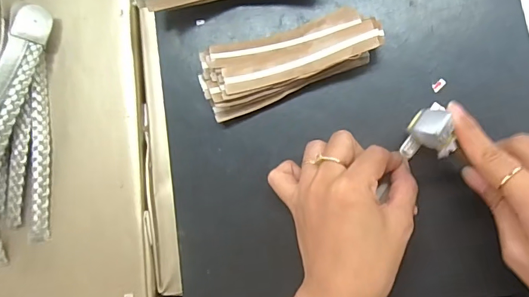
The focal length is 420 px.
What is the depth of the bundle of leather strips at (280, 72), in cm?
33.1
